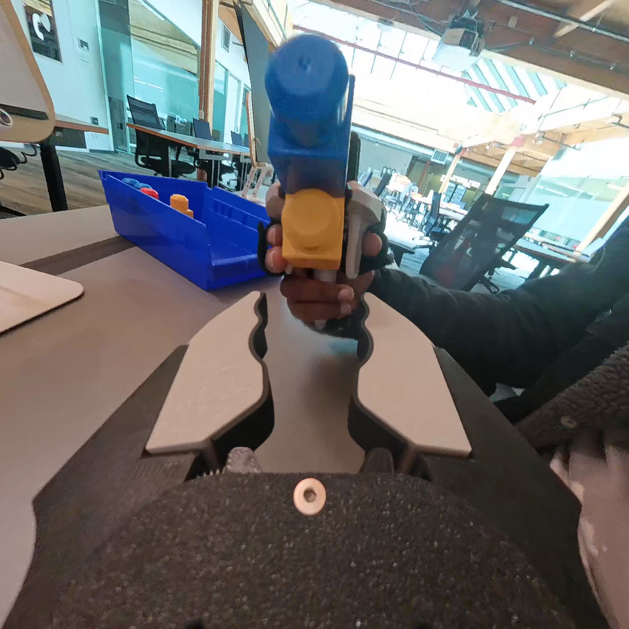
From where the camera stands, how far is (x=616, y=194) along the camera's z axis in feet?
14.704

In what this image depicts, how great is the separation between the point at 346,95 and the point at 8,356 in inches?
12.70

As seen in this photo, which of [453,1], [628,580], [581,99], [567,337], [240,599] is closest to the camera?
[240,599]

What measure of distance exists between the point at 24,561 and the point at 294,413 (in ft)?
0.577

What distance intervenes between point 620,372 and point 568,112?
24.042 feet

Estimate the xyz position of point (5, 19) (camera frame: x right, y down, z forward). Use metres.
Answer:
(-0.290, -0.276, 0.248)

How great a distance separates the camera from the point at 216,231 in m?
0.615

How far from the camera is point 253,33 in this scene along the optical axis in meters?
0.910

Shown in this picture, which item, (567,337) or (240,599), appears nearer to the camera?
(240,599)

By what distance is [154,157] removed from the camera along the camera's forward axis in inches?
126.03

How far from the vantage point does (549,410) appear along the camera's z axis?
0.834 ft

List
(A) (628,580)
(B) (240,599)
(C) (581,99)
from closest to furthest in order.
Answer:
(B) (240,599) → (A) (628,580) → (C) (581,99)

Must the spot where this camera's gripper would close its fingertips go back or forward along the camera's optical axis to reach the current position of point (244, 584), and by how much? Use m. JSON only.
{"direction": "back", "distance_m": 0.104}

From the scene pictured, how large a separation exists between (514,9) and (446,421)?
225.63 inches

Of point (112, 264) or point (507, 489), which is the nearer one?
point (507, 489)

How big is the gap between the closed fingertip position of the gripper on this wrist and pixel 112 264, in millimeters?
398

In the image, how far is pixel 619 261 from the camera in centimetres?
27.5

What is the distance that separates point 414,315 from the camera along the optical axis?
33.3 cm

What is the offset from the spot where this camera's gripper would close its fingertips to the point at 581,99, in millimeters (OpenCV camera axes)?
(4515, -3639, 4326)

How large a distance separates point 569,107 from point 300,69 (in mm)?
7401

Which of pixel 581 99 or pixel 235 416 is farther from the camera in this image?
pixel 581 99

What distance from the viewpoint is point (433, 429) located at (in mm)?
65

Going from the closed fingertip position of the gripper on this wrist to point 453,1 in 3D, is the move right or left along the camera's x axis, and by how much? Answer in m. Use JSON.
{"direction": "right", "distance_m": 1.830}

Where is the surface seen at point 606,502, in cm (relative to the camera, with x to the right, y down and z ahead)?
(23.3, 15.0, 21.0)

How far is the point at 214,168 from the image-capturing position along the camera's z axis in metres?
3.663

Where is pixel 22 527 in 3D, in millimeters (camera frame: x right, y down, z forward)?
(-157, 115, 142)

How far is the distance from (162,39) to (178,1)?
2.009ft
